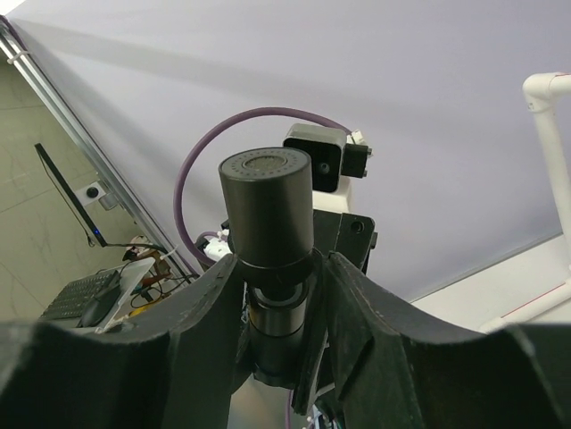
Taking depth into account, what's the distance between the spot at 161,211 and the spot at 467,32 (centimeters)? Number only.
73.3
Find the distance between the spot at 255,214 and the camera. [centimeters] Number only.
11.0
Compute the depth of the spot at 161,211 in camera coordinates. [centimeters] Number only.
79.1
